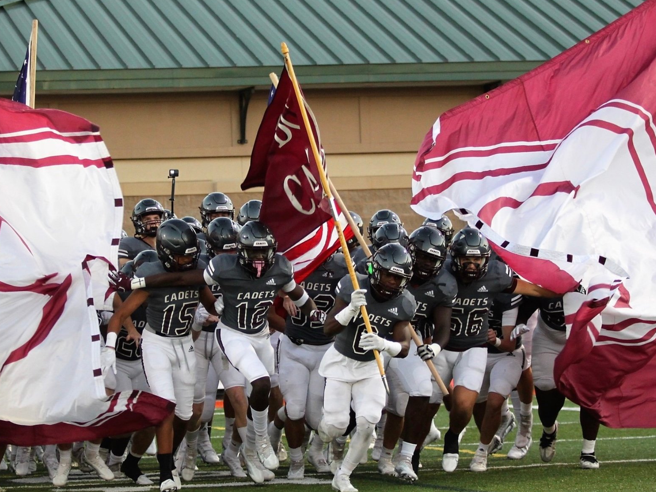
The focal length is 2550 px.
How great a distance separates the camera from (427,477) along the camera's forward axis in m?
19.3

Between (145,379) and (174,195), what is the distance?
1261cm

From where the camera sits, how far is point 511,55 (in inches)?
1403

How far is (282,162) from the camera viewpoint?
1938 cm

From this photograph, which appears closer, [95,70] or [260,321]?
[260,321]

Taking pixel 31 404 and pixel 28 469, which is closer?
pixel 31 404

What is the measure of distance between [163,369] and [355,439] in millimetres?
1759

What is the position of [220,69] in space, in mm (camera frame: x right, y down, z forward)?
(-1422, -2325, 33569)

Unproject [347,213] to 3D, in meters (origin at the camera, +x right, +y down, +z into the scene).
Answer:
(0.15, -0.24, 18.70)

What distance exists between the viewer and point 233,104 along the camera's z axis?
35.1 meters

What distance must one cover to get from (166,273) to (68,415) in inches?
86.4

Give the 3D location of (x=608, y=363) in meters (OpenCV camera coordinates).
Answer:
(2.07, 0.87, 18.86)

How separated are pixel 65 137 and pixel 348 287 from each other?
7.52 ft

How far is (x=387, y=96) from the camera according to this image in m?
36.2

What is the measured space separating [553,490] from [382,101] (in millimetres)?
19088

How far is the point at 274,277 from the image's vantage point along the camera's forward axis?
18967 mm

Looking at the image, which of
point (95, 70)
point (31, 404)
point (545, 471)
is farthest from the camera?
point (95, 70)

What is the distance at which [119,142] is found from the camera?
3422cm

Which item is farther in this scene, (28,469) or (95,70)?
(95,70)

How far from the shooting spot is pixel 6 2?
36062mm

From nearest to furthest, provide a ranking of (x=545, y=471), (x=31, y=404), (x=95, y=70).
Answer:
(x=31, y=404), (x=545, y=471), (x=95, y=70)

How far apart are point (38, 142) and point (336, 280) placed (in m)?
4.16

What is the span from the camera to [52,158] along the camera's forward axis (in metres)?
17.3
